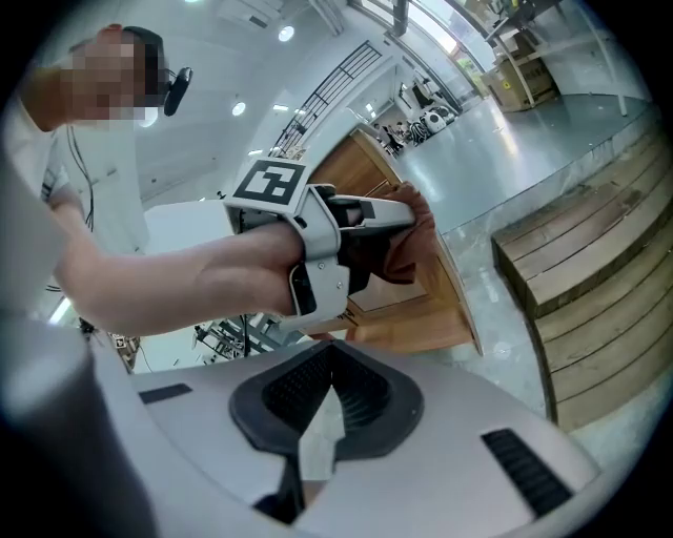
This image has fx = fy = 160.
1. The surface at (467, 281) — depth? In centimetres, please.
I'd estimate 62.9 cm.
2. Which sits in front relative to the camera, the surface at (297, 364) or the surface at (355, 314)?
the surface at (297, 364)
3. checking depth order, the surface at (424, 222) or the surface at (423, 141) nearer the camera?
It looks like the surface at (424, 222) is nearer.
4. Estimate the camera's range to the surface at (281, 305). In centimetres, please.
Roughly 12.0 cm from the viewpoint.
